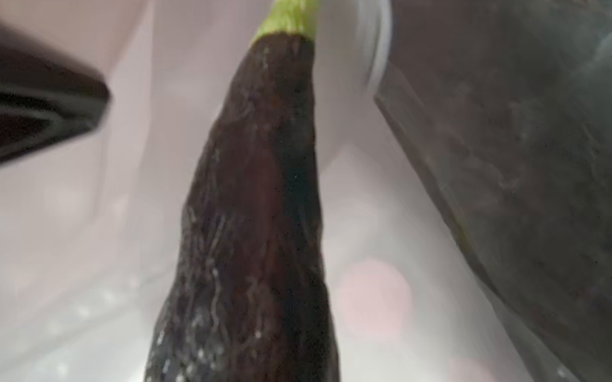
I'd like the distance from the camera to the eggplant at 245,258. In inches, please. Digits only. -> 3.1
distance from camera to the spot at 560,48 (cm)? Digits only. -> 17.7
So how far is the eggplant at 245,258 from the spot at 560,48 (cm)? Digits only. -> 14.5
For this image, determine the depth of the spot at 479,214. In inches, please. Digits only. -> 7.0
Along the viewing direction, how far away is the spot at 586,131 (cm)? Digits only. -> 17.0
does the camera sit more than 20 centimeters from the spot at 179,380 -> nope
